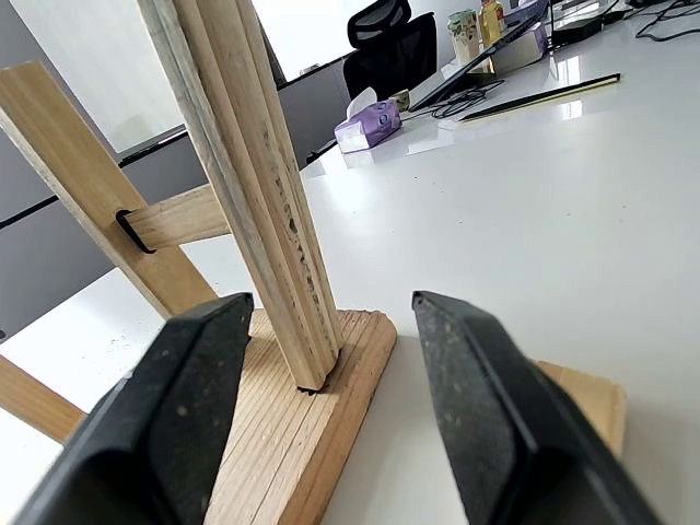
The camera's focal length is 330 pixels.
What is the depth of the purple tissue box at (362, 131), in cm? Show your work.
Real size ≈ 14.7 cm
Edge pixels: (339, 146), (397, 109)
Size in the image = sqrt((397 - 339)^2 + (146 - 109)^2) = 69 px
Depth = focal length * real size / size in the image = 330 * 14.7 / 69 = 70.3 cm
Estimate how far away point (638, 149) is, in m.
0.284
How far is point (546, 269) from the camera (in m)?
0.217
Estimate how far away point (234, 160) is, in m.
0.116
